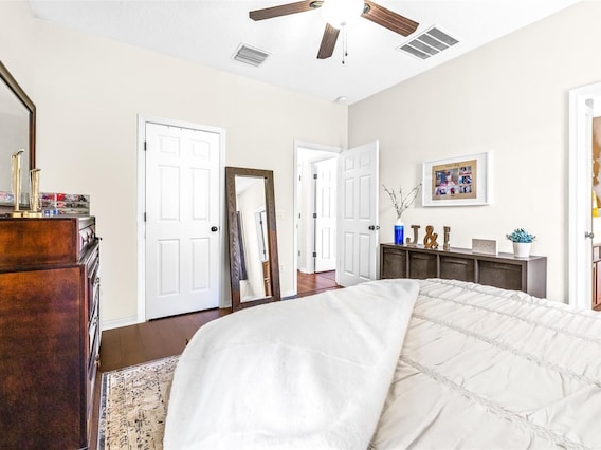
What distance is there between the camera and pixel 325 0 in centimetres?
184

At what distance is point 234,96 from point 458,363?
12.1ft

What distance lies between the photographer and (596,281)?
10.3 feet

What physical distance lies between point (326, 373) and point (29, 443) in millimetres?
1502

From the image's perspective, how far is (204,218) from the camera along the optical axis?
11.6 ft

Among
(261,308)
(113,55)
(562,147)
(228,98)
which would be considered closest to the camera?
(261,308)

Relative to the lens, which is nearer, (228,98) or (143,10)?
(143,10)

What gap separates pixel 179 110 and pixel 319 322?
3198 mm

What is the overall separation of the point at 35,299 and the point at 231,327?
39.3 inches

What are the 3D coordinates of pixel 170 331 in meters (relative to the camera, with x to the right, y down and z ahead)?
(-1.26, 1.04, 2.95)

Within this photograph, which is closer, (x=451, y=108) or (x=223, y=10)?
(x=223, y=10)

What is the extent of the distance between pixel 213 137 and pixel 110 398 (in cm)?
271

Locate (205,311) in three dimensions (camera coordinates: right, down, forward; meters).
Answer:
(-1.11, 1.01, 3.54)

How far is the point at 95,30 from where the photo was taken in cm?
283

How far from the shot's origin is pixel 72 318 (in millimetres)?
1381

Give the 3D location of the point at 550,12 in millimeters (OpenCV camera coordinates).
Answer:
(2117, -1802, 2501)

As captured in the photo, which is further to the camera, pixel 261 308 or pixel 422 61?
pixel 422 61

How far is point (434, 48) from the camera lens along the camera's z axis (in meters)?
3.01

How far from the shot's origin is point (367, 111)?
4331 mm

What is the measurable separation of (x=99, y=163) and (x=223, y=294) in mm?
1915

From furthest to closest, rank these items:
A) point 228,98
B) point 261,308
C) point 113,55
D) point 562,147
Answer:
point 228,98 > point 113,55 > point 562,147 > point 261,308

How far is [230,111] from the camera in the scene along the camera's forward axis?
3673 millimetres

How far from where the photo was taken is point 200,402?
710 millimetres
